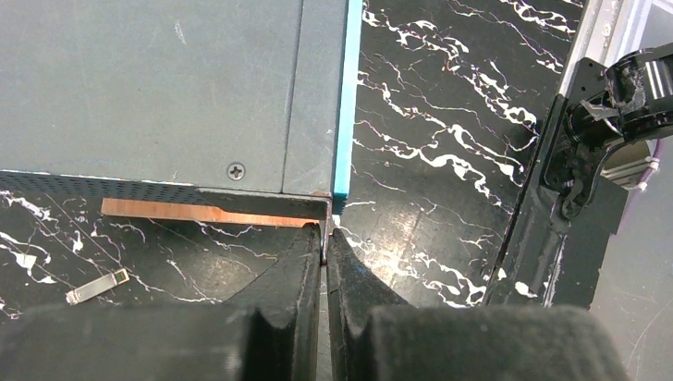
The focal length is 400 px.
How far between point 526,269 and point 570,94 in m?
0.237

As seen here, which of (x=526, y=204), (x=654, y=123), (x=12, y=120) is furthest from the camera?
(x=526, y=204)

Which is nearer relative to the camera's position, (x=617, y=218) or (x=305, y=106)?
(x=305, y=106)

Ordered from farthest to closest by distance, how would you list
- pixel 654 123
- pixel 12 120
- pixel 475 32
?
pixel 475 32 → pixel 654 123 → pixel 12 120

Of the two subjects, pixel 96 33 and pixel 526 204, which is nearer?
pixel 96 33

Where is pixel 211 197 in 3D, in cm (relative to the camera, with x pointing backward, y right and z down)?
(-12.7, -4.0, 0.2)

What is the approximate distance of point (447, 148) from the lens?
48.6 cm

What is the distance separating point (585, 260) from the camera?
1.589ft

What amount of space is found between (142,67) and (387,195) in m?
0.361

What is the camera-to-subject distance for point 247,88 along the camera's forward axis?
0.406 feet

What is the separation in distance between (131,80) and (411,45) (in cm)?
44.5

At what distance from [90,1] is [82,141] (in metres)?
0.048

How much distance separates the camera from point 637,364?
46.8 cm

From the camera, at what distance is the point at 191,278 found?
0.408 meters

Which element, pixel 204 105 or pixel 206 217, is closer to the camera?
pixel 204 105

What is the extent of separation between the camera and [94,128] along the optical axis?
11.9cm

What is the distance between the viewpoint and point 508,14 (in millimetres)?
544

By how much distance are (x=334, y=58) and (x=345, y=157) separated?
0.033m

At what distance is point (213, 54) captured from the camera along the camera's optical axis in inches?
4.94

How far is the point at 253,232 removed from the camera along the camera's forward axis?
428 mm

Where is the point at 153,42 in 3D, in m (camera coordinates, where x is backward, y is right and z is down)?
(-0.125, -0.058, -0.047)

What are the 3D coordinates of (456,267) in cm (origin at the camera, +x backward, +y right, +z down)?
(-45.7, 13.6, 8.7)

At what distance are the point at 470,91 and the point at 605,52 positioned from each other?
0.724 feet
